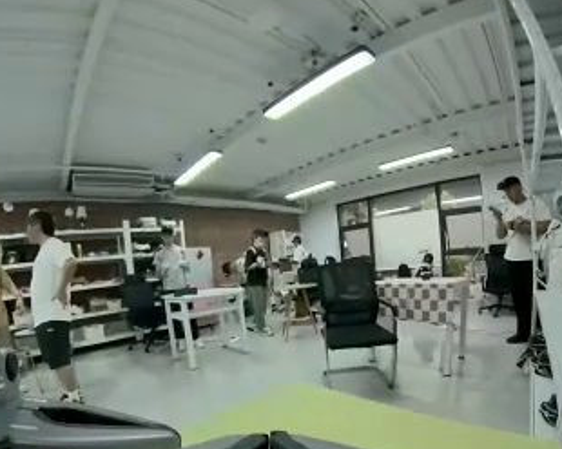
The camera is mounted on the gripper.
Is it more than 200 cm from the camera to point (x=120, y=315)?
yes
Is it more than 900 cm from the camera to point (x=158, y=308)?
no
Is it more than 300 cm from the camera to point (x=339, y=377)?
no
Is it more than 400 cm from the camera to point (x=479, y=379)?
no
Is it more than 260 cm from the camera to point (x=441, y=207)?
yes
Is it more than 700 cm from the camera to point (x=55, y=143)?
no
